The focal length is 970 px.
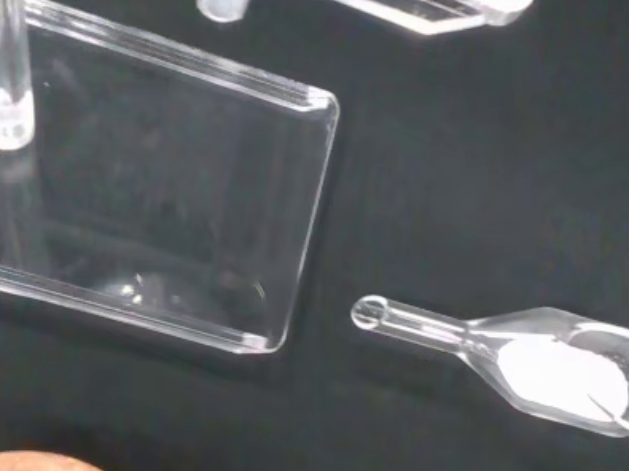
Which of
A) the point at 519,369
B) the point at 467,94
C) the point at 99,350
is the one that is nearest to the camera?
the point at 99,350

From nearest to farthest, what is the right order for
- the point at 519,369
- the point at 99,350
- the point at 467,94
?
the point at 99,350
the point at 519,369
the point at 467,94

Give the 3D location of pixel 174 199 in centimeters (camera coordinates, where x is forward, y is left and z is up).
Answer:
(31.6, 4.5, 1.2)

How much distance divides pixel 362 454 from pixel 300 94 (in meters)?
0.126

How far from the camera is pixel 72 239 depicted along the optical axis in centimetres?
30.3

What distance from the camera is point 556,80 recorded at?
369 mm

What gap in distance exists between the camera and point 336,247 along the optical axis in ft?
1.062

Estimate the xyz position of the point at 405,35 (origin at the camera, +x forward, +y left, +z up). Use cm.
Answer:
(36.0, -3.3, 7.3)

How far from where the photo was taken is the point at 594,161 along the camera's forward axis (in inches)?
14.18

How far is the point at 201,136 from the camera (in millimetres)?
326

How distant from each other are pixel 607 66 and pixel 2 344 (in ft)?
0.797

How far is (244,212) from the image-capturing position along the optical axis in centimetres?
32.0

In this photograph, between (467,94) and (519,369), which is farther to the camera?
(467,94)

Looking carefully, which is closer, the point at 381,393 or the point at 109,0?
the point at 381,393

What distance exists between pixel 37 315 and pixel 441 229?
0.136m

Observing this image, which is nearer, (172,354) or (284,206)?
(172,354)

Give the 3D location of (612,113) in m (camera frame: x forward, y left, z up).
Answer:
(0.370, -0.113, 0.046)

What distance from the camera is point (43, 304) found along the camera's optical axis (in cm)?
29.5

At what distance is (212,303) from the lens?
1.006 ft

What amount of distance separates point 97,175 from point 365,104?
3.81 inches

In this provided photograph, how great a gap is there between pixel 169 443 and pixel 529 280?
5.33 inches

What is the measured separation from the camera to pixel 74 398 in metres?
0.287

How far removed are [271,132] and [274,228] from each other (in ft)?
0.114
